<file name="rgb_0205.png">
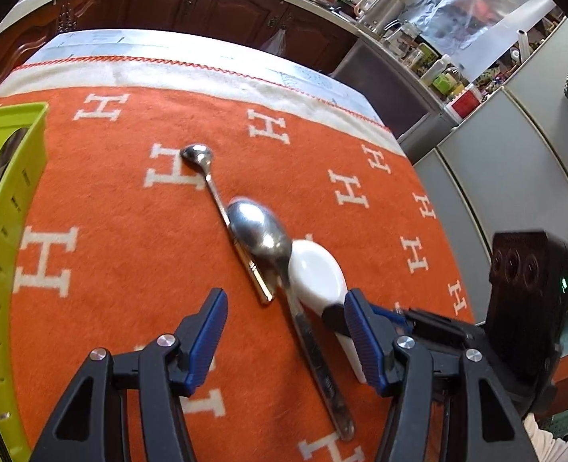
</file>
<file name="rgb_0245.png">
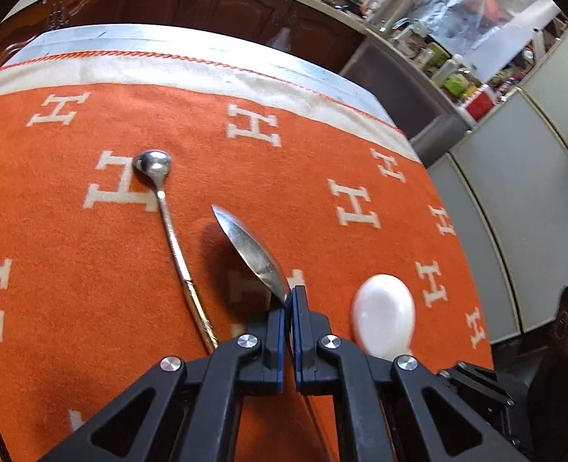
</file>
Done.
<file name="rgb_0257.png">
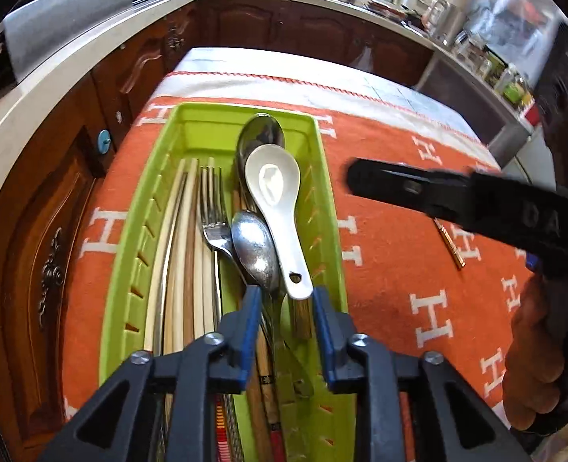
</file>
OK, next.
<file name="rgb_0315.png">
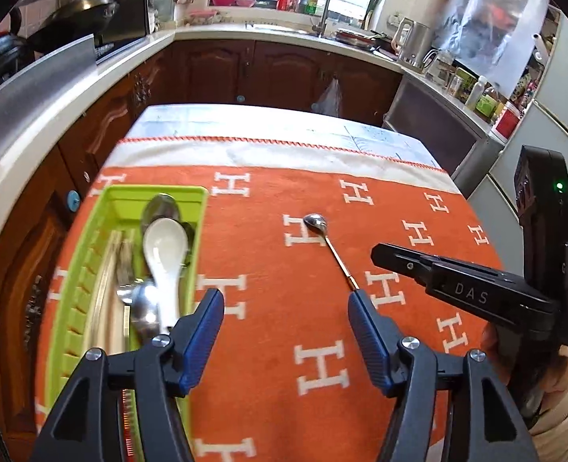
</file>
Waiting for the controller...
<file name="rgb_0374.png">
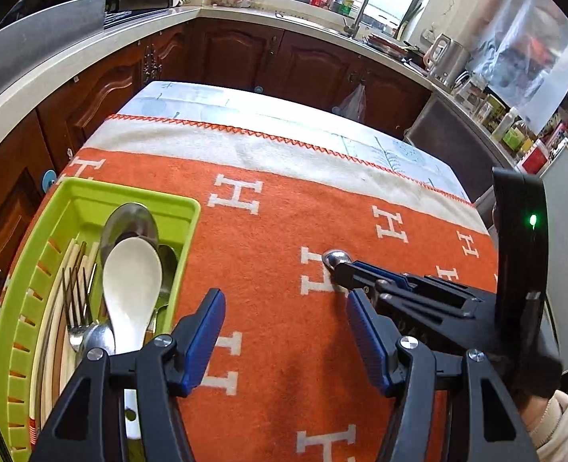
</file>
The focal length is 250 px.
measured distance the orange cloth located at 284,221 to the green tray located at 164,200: 111 mm
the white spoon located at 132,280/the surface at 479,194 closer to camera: the white spoon located at 132,280
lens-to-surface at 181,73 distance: 745 mm
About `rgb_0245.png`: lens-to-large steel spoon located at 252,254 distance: 106 mm
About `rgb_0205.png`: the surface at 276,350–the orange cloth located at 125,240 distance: 117 mm
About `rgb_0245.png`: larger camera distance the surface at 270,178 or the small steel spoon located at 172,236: the surface at 270,178
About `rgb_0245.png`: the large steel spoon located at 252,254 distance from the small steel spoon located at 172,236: 47 mm
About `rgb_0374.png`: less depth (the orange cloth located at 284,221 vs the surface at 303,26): the orange cloth located at 284,221
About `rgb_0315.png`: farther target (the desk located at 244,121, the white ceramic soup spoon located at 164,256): the desk
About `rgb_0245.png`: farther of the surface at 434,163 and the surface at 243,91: the surface at 434,163
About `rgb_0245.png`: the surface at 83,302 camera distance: 83 mm
